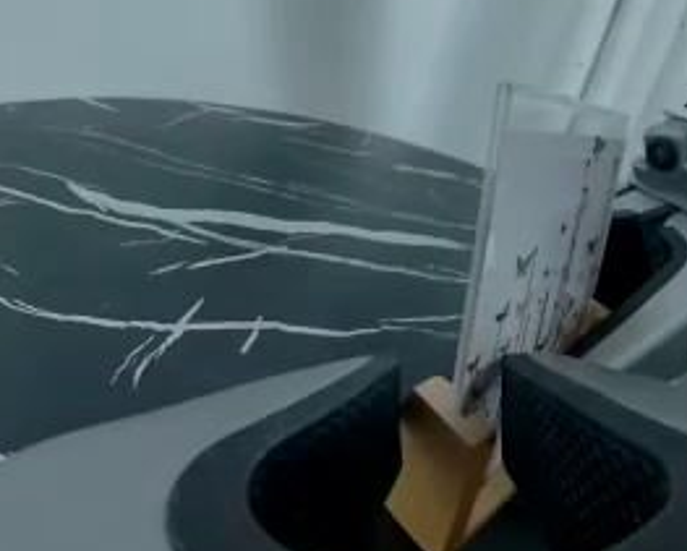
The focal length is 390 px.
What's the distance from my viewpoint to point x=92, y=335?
Somewhere near 16.9 cm.

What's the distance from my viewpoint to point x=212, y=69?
Somewhere near 42.5 cm.

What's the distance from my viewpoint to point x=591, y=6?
Somewhere near 42.8 cm.

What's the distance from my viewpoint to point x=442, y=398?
Somewhere near 10.9 cm.

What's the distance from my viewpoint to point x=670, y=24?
Somewhere near 38.1 cm.

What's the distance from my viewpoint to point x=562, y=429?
Somewhere near 7.7 cm.

